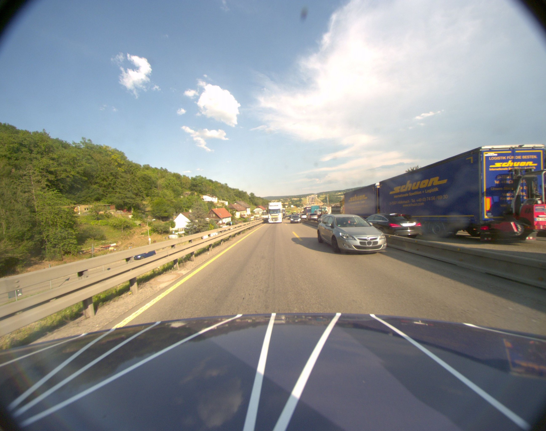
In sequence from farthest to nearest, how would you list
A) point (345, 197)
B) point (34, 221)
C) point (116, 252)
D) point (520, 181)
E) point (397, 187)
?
1. point (116, 252)
2. point (34, 221)
3. point (345, 197)
4. point (397, 187)
5. point (520, 181)

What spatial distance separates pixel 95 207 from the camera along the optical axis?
5133cm

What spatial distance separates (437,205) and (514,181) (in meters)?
2.83

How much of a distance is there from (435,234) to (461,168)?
143 inches

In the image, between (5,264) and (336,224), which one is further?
(5,264)

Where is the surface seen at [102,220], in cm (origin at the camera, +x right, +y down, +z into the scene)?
(-4545, 80, 5077)

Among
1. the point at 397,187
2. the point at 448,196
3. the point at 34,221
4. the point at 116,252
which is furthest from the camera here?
the point at 116,252

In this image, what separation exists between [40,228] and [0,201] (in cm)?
523

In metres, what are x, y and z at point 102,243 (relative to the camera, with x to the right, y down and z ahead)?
(-37.70, 5.72, 42.04)

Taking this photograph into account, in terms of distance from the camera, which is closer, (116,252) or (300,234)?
(300,234)

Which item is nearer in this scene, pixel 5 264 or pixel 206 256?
pixel 206 256

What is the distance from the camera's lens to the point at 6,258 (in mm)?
25085

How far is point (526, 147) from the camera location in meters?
7.68

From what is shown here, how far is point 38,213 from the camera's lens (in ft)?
110

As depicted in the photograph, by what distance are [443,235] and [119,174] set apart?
88.6 metres

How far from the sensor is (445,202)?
9.64 metres

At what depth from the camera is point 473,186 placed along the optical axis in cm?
828

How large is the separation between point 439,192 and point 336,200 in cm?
3969

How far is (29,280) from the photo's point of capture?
2563 cm

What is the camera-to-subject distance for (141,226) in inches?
2327

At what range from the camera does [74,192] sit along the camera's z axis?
58110mm

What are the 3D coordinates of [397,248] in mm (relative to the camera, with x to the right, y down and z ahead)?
(4865, 1225, 7544)

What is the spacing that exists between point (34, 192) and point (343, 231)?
50.7 metres
